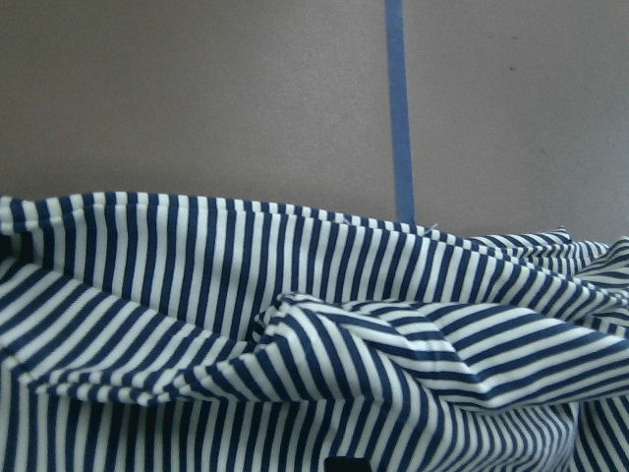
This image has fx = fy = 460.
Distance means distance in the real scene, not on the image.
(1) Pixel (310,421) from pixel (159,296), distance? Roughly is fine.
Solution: ~3 inches
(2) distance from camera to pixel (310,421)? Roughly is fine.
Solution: That's 6 inches.
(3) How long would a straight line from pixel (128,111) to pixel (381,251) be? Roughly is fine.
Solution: Around 5 inches, point to point.
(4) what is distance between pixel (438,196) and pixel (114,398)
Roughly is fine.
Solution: Just about 7 inches.
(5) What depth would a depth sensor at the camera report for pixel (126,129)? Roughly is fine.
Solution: It's about 7 inches away.
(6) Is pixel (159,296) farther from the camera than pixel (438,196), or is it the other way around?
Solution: It would be pixel (438,196).
